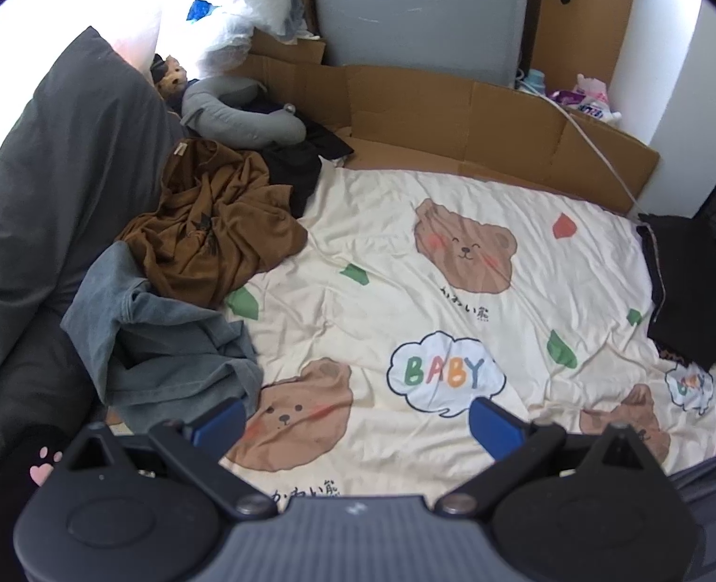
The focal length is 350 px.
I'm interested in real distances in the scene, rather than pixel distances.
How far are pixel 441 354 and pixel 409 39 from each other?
2.097 feet

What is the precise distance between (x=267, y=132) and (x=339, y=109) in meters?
0.264

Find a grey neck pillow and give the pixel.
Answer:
(237, 113)

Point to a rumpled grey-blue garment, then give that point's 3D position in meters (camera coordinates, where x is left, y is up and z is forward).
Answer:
(166, 354), at (0.271, -0.086, 0.440)

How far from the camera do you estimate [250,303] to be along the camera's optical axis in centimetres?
55.7

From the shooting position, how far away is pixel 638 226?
575 millimetres

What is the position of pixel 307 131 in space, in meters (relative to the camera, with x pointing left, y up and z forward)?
(0.118, 0.378, 0.764)

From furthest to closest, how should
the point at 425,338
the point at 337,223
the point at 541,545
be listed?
the point at 337,223 > the point at 425,338 > the point at 541,545

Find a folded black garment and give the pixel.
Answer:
(685,288)

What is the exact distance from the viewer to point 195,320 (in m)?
0.446

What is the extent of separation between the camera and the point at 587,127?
0.557 meters

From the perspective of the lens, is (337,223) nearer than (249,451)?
No

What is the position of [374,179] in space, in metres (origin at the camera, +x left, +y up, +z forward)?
(-0.035, 0.236, 0.714)

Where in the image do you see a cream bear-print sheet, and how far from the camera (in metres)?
[407,288], 0.578 metres

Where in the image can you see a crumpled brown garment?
(209,241)

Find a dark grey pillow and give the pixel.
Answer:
(53, 184)

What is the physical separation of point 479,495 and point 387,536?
0.022 metres

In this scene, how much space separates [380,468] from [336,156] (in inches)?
24.85

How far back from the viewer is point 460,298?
0.563 meters

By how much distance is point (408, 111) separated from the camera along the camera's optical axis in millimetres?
733

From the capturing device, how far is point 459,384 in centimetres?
48.7

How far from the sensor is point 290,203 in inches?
24.40

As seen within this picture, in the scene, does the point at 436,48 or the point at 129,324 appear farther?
the point at 436,48
